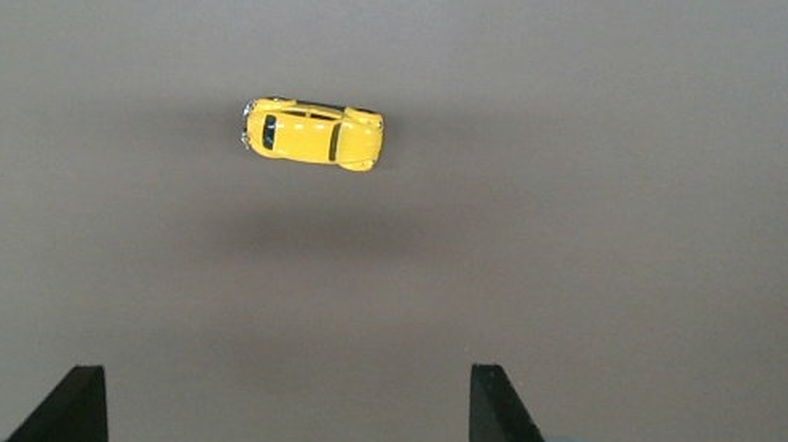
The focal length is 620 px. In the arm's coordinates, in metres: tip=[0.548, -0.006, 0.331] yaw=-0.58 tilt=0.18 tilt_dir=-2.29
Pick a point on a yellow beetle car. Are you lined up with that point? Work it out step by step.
Yellow beetle car: pixel (297, 130)
Where the gripper would land: (324, 117)
Gap right in the image ~ -0.020 m
Gap up in the image ~ -0.008 m
Image right, in the arm's axes = (cos(yaw), sin(yaw)) = (cos(-0.58), sin(-0.58)) = (0.836, -0.548)
Image up, in the arm's axes = (-sin(yaw), cos(yaw)) = (0.548, 0.836)
Move = gap right * image right + gap up * image up = -0.020 * (0.836, -0.548) + (-0.008) * (0.548, 0.836) = (-0.021, 0.004) m
Target = tip + move = (0.548, -0.006) + (-0.021, 0.004) = (0.527, -0.002) m
Length of the move = sqrt((-0.021)**2 + 0.004**2) = 0.021 m
Lined up (within 0.02 m)? 0.021 >= 0.02, so no
